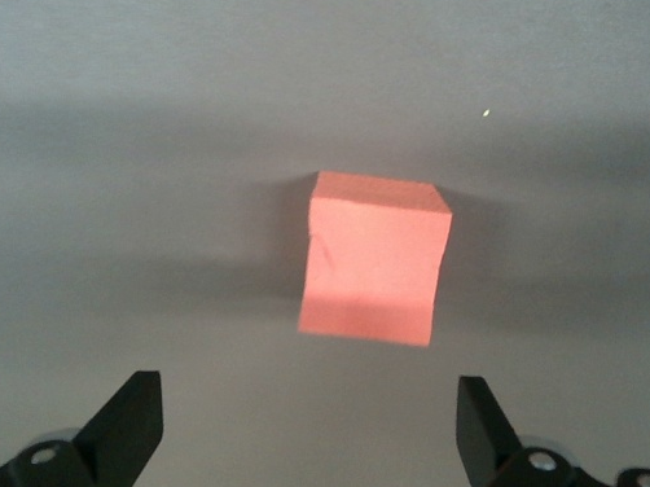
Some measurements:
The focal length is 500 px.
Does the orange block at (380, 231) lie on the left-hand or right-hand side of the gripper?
Right
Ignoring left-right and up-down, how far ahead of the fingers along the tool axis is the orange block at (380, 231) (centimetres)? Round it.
About 5 cm
